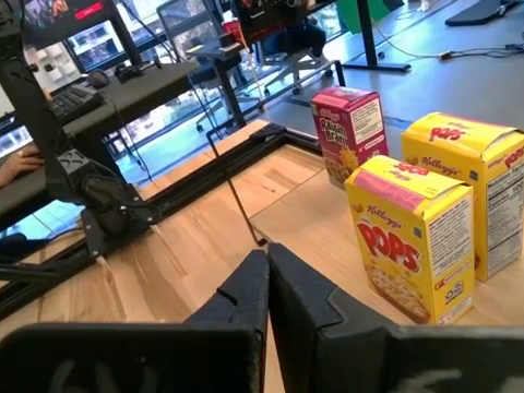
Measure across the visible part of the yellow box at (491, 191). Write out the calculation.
True span ≈ 12.2 cm
Endpoints: (446, 115), (522, 241)
Span in pixels = √((522 − 446)² + (241 − 115)²) = 147 px
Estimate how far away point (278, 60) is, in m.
3.316
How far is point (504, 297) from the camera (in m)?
0.276
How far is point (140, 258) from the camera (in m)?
0.590
